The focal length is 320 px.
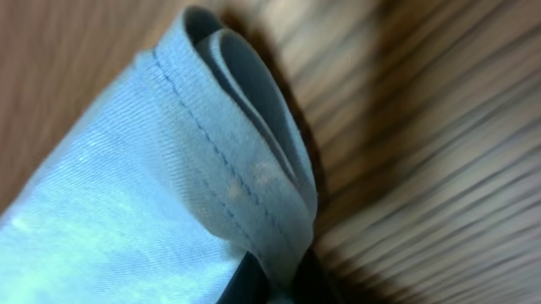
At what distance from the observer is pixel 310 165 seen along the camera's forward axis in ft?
0.289

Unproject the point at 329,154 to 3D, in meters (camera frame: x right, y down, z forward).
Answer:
(0.016, 0.001, 0.086)

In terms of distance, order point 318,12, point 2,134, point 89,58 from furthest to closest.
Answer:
point 2,134, point 89,58, point 318,12

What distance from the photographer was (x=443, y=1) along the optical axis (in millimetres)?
64

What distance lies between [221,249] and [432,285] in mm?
65

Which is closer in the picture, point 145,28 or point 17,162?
point 145,28

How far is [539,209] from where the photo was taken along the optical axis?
7.8 centimetres

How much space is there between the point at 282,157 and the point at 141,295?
81 mm

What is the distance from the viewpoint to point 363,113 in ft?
0.257

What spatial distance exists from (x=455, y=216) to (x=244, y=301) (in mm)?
60

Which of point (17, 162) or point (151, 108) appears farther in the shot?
point (17, 162)

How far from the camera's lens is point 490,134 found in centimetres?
7.3

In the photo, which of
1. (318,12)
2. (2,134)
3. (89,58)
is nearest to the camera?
(318,12)

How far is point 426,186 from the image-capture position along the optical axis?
0.082 m

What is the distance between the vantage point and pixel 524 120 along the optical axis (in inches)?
2.74

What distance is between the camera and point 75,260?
121 mm

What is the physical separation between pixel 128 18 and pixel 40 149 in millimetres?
62

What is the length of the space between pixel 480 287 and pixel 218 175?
0.082 meters

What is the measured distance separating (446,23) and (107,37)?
8.5cm

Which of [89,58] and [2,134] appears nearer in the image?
[89,58]

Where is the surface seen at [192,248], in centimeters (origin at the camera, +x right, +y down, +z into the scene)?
(-2.5, 3.0, 10.2)

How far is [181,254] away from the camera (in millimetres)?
104

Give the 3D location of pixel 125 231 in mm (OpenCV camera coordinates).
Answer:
(-48, 26, 107)
